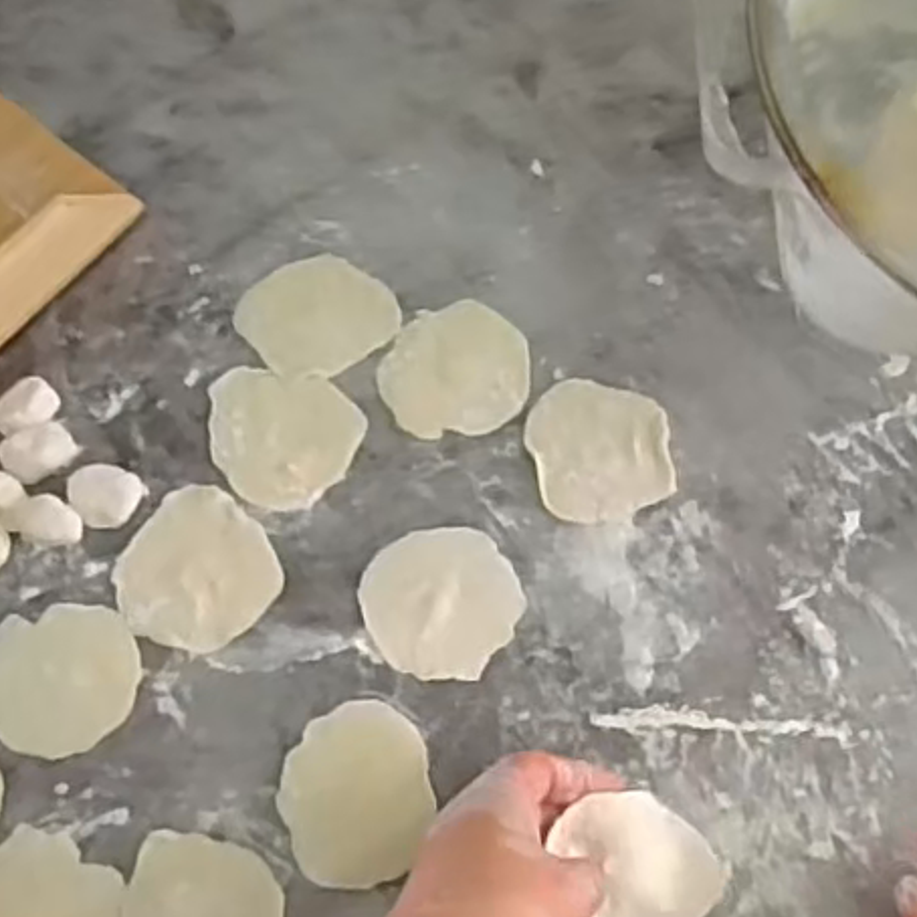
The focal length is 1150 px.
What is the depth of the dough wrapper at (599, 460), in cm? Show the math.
Edges: (523, 444), (670, 444)
Physical size ≈ 7.0 cm
Size in pixels = 670 - 523 = 147 px
Distance from the camera = focal length * physical size / size in pixels = 1150 * 7.0 / 147 = 54.8 cm
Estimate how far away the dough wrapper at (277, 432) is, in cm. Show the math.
Edges: (207, 432), (366, 432)
Physical size ≈ 7.7 cm
Size in pixels = 366 - 207 = 159 px
Distance from the camera = focal length * physical size / size in pixels = 1150 * 7.7 / 159 = 55.7 cm
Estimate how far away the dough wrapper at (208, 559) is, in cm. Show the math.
Edges: (246, 510), (138, 637)
Physical size ≈ 7.7 cm
Size in pixels = sqrt((246 - 138)^2 + (637 - 510)^2) = 167 px
Distance from the camera = focal length * physical size / size in pixels = 1150 * 7.7 / 167 = 53.0 cm
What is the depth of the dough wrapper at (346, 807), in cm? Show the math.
Edges: (356, 699), (356, 890)
Physical size ≈ 8.3 cm
Size in pixels = 890 - 699 = 191 px
Distance from the camera = focal length * physical size / size in pixels = 1150 * 8.3 / 191 = 50.0 cm
